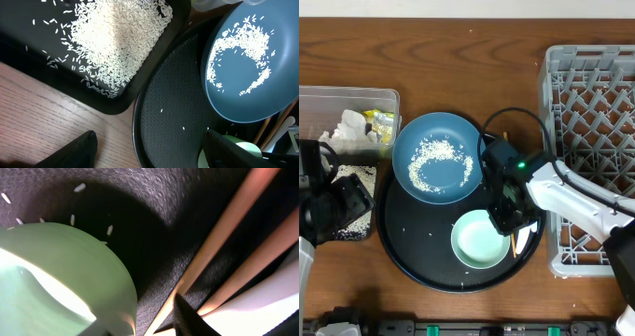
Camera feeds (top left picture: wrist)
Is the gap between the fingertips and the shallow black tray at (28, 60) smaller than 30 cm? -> yes
